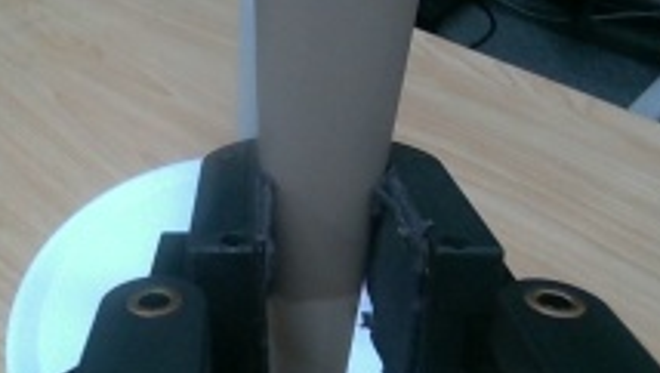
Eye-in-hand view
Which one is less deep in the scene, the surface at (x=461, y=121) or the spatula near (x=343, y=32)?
spatula near (x=343, y=32)

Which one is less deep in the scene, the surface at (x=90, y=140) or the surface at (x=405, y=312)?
surface at (x=405, y=312)

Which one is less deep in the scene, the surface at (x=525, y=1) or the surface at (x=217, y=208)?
surface at (x=217, y=208)

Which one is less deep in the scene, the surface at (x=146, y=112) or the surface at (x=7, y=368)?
surface at (x=7, y=368)

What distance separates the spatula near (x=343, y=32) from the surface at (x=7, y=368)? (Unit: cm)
24.2

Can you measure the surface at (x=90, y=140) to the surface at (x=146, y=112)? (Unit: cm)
4.2

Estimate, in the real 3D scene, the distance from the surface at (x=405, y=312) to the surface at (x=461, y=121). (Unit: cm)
36.9

